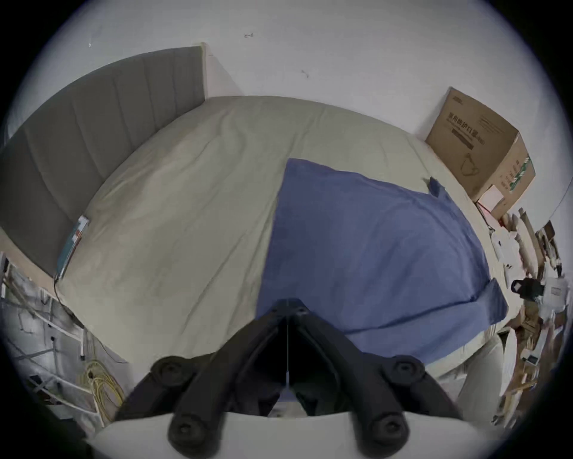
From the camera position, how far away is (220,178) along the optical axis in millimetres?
319

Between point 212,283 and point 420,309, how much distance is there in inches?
12.71

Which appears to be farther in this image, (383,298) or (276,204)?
(276,204)

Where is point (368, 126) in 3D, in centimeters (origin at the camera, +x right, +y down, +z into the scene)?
(38.8, -49.6, 65.2)

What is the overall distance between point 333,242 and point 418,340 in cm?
21.8

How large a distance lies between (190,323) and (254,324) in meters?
0.15

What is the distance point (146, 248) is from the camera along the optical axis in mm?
216

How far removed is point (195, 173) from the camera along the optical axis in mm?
323

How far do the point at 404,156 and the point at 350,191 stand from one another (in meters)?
0.43

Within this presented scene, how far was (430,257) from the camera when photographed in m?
0.26

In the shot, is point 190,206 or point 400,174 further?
point 400,174

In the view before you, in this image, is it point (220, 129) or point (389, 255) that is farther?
point (220, 129)

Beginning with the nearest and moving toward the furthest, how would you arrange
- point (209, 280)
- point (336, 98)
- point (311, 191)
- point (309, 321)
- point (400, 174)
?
point (309, 321) → point (209, 280) → point (311, 191) → point (400, 174) → point (336, 98)

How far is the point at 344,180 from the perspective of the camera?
35.1 centimetres

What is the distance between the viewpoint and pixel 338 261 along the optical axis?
242 millimetres

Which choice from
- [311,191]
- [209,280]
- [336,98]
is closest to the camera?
[209,280]

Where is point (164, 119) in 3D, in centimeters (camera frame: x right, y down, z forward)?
(-51.1, -46.4, 48.7)

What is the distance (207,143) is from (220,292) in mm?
404

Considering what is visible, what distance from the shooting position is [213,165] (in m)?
0.34

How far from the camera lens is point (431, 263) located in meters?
0.26

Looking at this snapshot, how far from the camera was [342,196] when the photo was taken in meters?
0.32

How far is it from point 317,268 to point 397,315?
147 mm

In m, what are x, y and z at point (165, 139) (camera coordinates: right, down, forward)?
(-0.409, -0.307, 0.424)
